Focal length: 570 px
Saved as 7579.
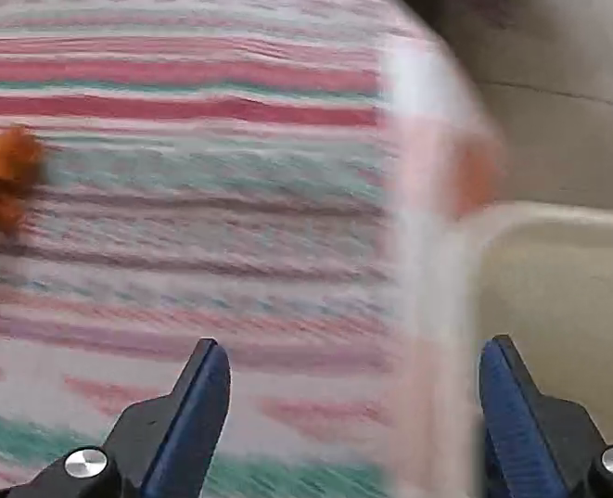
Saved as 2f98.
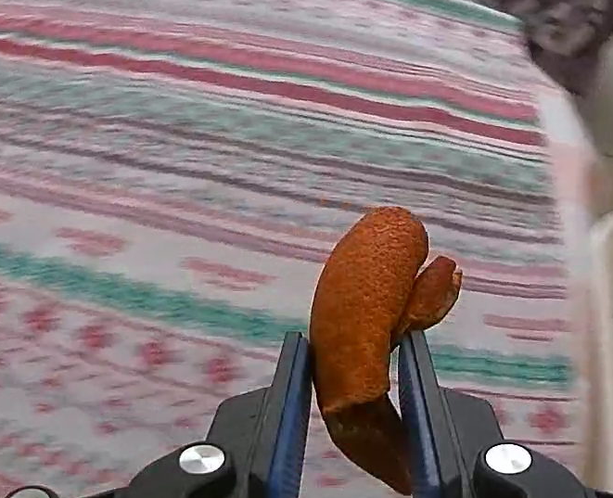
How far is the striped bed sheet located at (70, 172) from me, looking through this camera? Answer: 29.3 cm
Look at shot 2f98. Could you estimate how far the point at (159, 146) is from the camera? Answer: 30.8 cm
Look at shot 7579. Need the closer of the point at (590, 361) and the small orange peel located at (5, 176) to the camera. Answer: The small orange peel located at (5, 176)
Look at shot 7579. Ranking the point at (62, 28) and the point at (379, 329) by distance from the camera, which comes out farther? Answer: The point at (62, 28)
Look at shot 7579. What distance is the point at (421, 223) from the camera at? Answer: 23.2 cm
